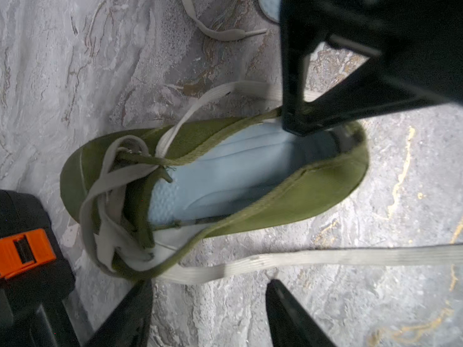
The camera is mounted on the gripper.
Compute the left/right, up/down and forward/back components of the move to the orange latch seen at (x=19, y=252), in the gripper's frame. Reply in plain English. The gripper should go 18.9 cm to the left, 6.8 cm down and 9.1 cm forward.
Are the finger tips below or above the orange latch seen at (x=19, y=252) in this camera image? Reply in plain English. In the camera image, the finger tips are below the orange latch seen at (x=19, y=252).
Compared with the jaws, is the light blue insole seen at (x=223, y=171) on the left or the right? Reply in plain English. That's right.
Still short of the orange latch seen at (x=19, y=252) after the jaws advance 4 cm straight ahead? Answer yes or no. yes
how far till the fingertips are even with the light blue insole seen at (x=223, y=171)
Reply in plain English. Close to 10.5 cm.
